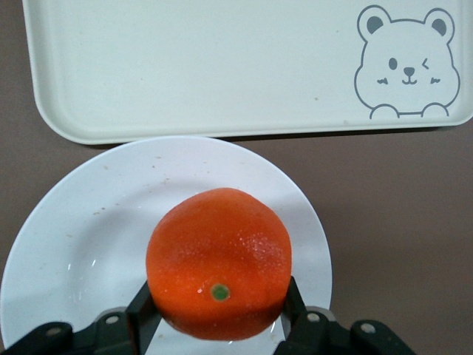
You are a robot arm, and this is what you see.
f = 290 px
- width check, the orange vs 8.4 cm: is it wider
Reply YES or NO.
- NO
